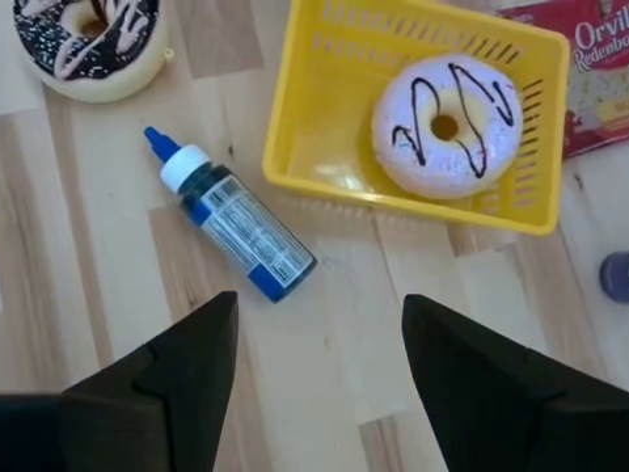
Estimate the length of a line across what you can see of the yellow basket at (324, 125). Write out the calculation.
True span ≈ 15.4 cm
Edges: (278, 80), (562, 133)
Span in the image = √((562 - 278)² + (133 - 80)²) = 289 px
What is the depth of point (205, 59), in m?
0.266
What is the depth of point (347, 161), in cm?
26.7
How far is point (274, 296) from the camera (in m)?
0.226
